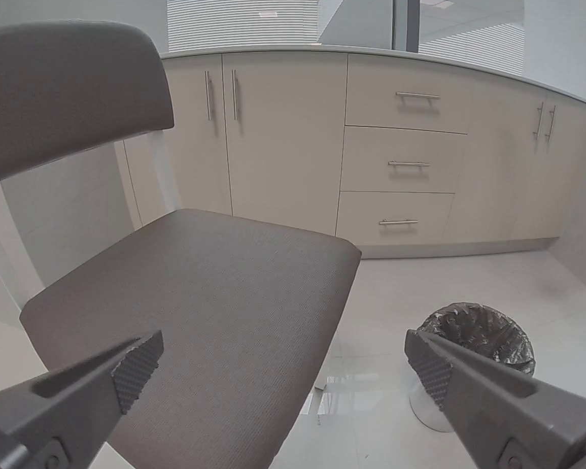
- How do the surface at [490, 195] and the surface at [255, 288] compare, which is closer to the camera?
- the surface at [255, 288]
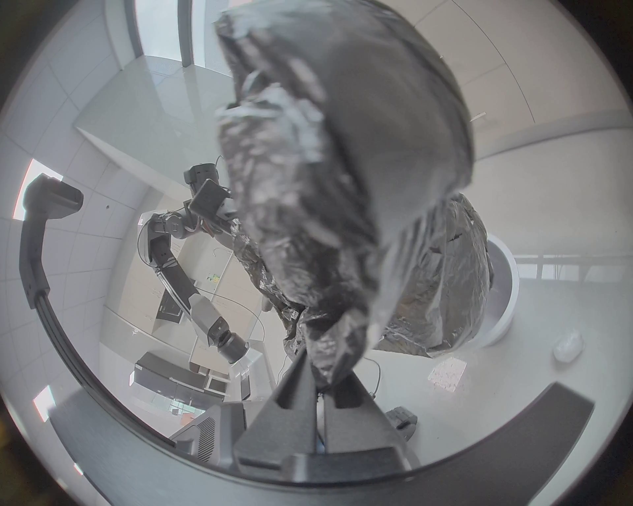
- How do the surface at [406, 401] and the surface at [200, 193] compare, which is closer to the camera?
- the surface at [200, 193]
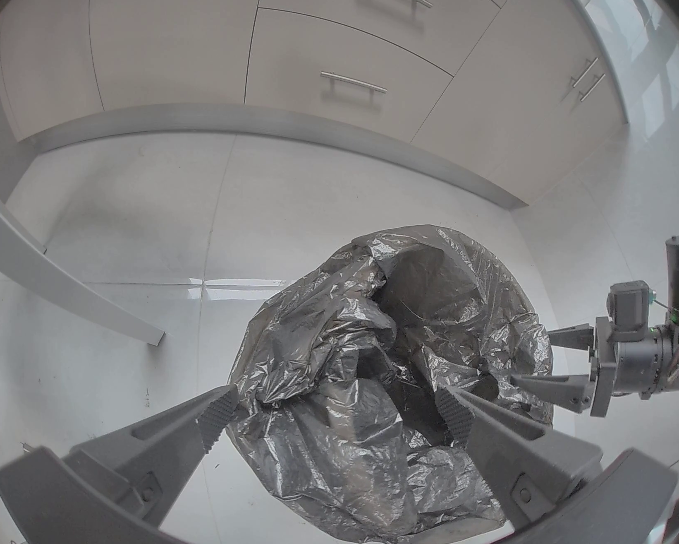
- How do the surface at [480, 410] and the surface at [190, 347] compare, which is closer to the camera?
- the surface at [480, 410]
